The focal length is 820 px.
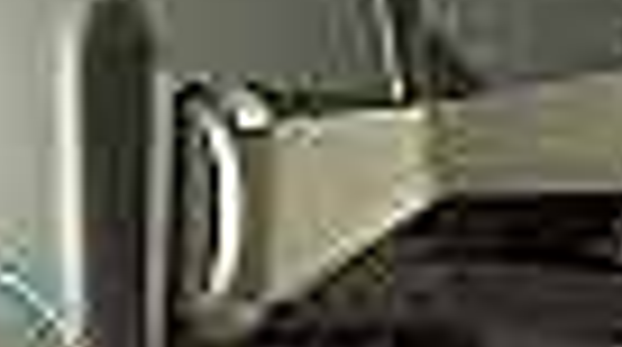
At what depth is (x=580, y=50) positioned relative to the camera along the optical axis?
59.3cm

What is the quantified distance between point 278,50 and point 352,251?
22.5 cm

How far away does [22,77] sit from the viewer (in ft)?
1.264

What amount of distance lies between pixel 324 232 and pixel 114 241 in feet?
0.399

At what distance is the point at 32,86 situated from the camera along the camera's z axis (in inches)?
15.22

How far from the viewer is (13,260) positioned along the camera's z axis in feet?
1.199

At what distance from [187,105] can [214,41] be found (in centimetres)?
10.7

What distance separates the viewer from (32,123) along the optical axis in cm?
38.3

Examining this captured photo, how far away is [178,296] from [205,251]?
32 mm

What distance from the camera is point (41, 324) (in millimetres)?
367

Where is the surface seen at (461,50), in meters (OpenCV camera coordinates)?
(0.088, -0.074, 0.539)

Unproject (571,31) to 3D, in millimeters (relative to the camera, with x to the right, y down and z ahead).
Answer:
(164, -91, 591)

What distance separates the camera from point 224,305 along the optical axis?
35.2cm

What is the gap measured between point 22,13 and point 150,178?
10.8 centimetres

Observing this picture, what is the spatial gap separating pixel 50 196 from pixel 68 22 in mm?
90

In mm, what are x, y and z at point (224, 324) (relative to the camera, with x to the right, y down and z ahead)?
(-38, 66, 356)

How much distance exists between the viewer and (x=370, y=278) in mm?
304

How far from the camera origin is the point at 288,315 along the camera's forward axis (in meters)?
0.372
